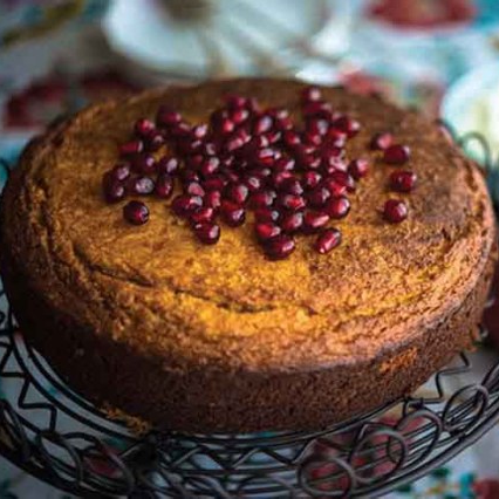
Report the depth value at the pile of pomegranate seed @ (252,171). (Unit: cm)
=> About 60.1 cm
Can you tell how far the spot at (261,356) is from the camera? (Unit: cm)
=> About 54.8 cm
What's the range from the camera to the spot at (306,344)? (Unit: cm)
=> About 55.1 cm
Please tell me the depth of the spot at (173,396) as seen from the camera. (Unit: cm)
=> About 55.2 cm
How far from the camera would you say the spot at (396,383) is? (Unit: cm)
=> About 57.5 cm
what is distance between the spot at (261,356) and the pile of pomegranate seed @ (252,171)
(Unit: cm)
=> About 9.6 cm
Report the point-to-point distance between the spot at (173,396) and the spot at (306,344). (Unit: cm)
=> About 5.9 cm
